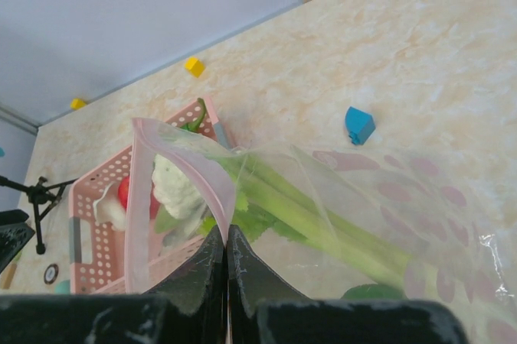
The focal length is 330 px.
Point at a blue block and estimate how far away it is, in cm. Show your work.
Position in the image: (360, 124)
Opposite edges: (355, 109), (365, 141)
Size in the image = sqrt((365 - 355)**2 + (141 - 109)**2) = 34 px
Real size ~ 4.2 cm
Distance = focal length * real size / size in the image = 330 * 4.2 / 34 = 40.8 cm
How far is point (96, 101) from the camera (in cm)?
79.2
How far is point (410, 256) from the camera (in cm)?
33.3
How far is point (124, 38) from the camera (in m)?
0.676
